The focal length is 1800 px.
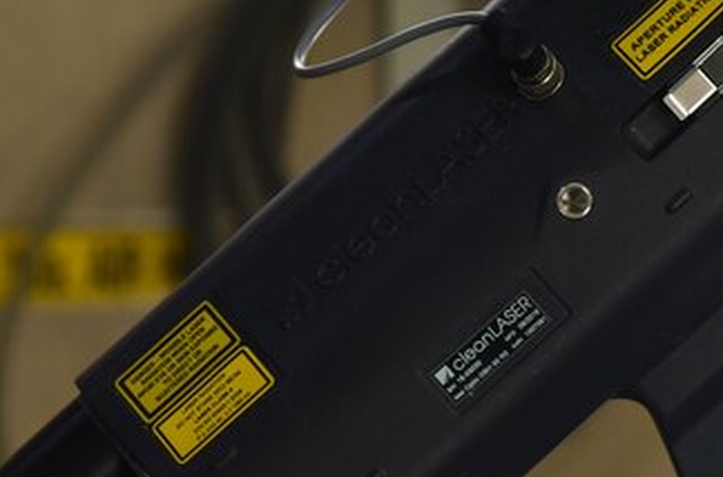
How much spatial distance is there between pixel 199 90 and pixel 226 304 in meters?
1.03

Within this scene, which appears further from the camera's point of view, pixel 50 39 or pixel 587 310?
pixel 50 39

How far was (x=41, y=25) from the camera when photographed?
5.61 ft

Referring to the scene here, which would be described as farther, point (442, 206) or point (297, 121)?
point (297, 121)

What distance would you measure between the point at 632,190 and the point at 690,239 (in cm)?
3

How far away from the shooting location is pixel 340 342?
0.69 metres

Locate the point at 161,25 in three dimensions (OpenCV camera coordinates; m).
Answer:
(-0.19, -0.20, 1.72)

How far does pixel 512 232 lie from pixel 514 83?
0.20 feet

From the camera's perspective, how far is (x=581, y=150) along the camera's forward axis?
688mm

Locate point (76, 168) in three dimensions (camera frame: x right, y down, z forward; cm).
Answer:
(-26, -7, 170)

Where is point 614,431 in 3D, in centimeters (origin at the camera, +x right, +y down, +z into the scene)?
(24, 18, 171)

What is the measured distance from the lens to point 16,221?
1.71m

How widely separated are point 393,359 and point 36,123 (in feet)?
3.56

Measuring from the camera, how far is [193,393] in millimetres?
690

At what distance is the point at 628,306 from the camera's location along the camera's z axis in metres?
0.68

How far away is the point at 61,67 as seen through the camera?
1711 mm

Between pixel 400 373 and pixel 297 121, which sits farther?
pixel 297 121

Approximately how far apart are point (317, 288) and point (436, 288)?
5cm

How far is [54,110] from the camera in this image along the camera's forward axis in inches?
67.2

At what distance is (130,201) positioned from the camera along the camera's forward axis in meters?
1.72

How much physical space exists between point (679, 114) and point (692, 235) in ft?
0.15
